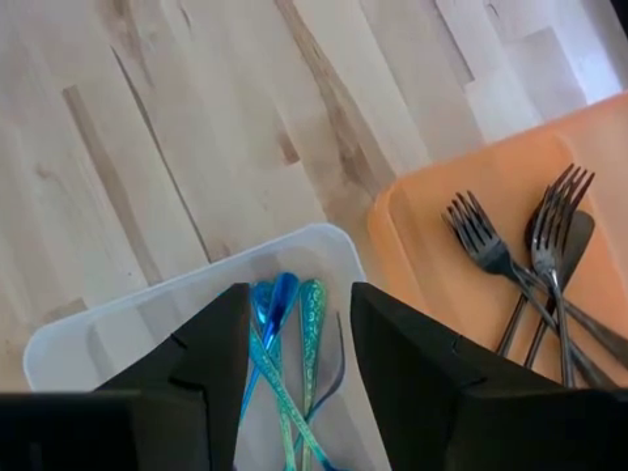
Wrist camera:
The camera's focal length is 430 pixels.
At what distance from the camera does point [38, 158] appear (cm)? 26.8
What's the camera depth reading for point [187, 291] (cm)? 28.3
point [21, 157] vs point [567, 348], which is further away point [567, 348]
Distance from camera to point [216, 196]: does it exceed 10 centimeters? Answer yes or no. Yes.
